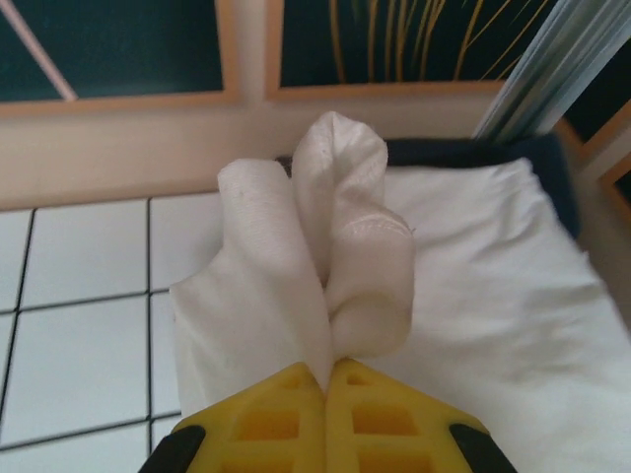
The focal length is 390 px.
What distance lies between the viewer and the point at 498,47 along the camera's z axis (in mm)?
316

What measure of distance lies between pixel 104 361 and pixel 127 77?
0.211 m

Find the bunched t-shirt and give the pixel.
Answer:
[296, 256]

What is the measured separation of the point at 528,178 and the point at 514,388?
16.3 centimetres

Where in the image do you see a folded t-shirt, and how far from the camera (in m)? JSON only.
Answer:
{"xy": [493, 276], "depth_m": 0.271}

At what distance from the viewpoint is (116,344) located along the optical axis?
30.5cm

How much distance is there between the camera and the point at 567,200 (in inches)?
13.02

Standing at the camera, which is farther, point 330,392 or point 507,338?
point 507,338

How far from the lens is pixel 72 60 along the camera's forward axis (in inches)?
9.89

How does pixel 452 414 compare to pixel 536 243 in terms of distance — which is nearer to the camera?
pixel 452 414

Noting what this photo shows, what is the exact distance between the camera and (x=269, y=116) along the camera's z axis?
32.6 centimetres

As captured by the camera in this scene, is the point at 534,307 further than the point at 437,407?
Yes

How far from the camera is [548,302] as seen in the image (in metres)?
0.254

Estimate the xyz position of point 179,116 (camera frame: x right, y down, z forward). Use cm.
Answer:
(-10.7, -9.8, 30.7)

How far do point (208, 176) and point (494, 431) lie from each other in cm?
30.6

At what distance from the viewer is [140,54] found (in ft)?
0.845

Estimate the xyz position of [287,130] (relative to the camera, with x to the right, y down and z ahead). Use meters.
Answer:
(-0.025, -0.097, 0.344)

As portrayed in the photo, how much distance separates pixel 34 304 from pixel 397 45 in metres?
0.353

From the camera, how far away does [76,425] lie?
27.5 centimetres
